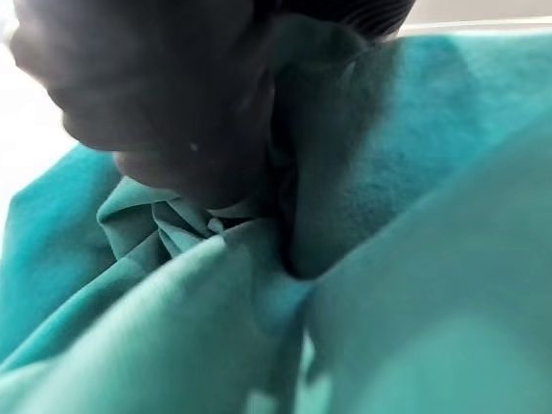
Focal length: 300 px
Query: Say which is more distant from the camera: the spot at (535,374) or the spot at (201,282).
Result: The farther one is the spot at (201,282).
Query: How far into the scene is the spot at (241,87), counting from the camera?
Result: 7.1 cm from the camera.
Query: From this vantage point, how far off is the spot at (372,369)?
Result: Somewhere near 5.3 cm.
